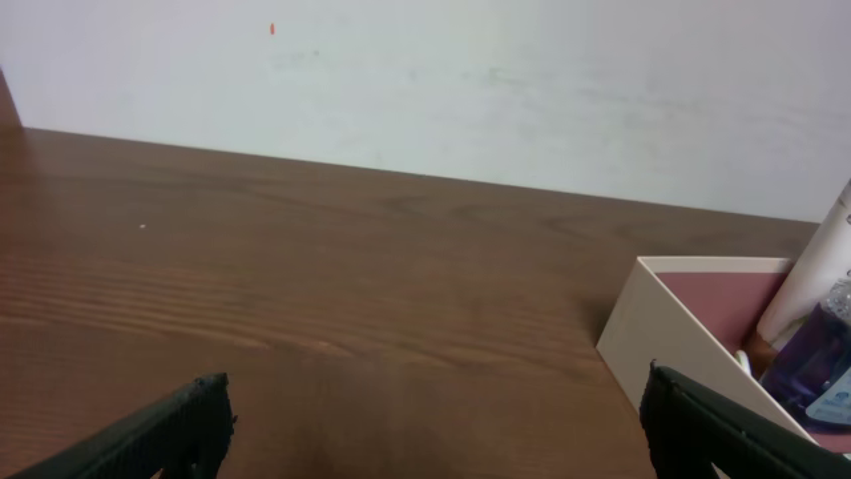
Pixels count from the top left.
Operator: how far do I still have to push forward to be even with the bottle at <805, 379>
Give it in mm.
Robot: ~150 mm
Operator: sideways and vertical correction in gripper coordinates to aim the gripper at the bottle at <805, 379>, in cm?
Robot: right 26 cm / down 14 cm
